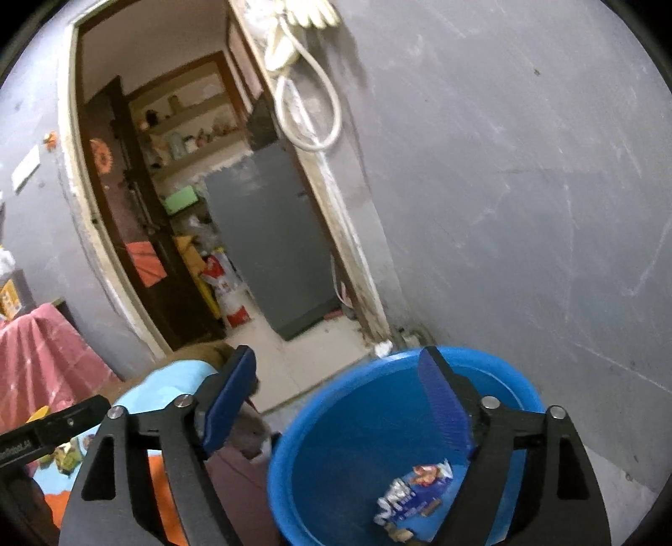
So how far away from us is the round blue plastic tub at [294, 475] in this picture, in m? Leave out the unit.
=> 0.214
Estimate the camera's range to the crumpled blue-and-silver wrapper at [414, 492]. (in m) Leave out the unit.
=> 0.311
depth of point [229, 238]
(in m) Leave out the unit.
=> 1.015
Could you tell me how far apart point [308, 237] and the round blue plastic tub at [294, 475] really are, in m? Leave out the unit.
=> 1.012
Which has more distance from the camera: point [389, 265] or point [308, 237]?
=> point [308, 237]
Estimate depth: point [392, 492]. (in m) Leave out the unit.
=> 0.322
